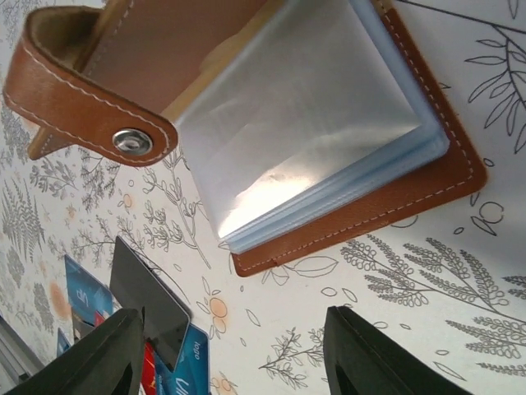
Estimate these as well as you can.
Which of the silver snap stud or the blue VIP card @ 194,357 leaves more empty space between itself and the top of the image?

the blue VIP card

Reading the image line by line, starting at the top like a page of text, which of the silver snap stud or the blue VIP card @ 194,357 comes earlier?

the silver snap stud

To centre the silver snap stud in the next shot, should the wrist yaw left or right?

left

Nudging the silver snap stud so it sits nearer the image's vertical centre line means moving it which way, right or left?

right

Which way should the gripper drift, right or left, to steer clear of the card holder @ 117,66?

right

